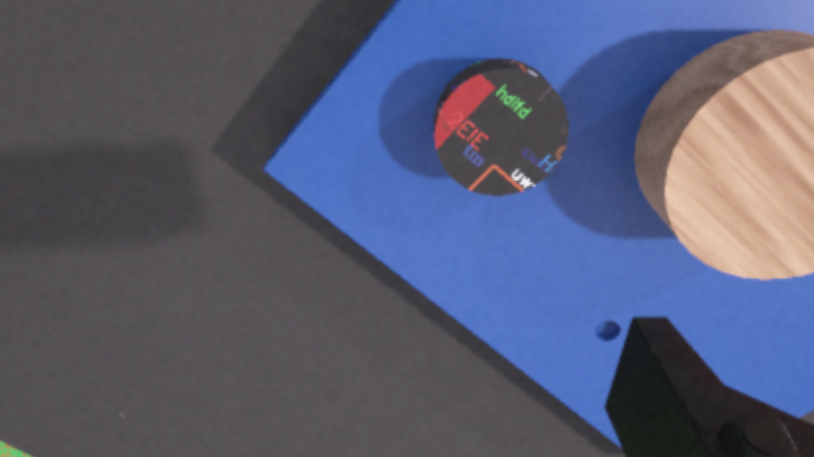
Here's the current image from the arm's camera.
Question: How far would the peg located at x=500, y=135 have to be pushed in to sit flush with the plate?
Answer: 1.2 cm

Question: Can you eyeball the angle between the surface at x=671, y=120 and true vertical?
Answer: 0 degrees

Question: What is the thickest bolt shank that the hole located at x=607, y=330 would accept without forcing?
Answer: 0.7 cm

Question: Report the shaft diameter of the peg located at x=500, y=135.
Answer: 3.0 cm

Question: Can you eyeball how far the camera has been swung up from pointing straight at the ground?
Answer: 26 degrees

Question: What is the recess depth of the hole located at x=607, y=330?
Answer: 0.3 cm

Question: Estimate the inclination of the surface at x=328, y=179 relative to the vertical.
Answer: 90 degrees

